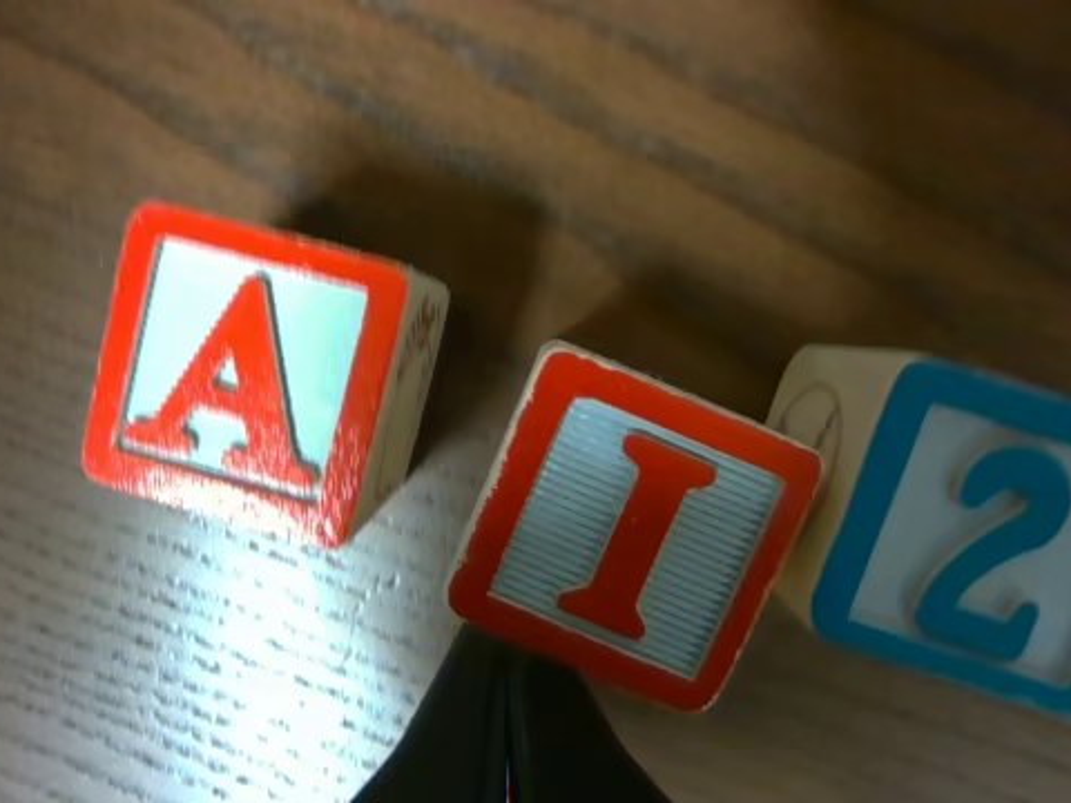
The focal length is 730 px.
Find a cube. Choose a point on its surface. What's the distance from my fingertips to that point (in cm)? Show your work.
Where the fingertips would meet: pixel (496, 664), depth ~ 9.5 cm
Cube: pixel (273, 326), depth ~ 7.2 cm
Forward = object depth - fingertip depth = 7.2 - 9.5 = -2.3 cm
Right of the fingertips ~ -2.2 cm
Down from the fingertips ~ -4.2 cm
Straight-line distance = sqrt(forward**2 + right**2 + down**2) = sqrt((-2.3)**2 + (-2.2)**2 + (-4.2)**2) = 5.3 cm
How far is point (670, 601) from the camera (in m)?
0.07
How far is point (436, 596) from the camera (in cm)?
10.5
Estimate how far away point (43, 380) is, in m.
0.11
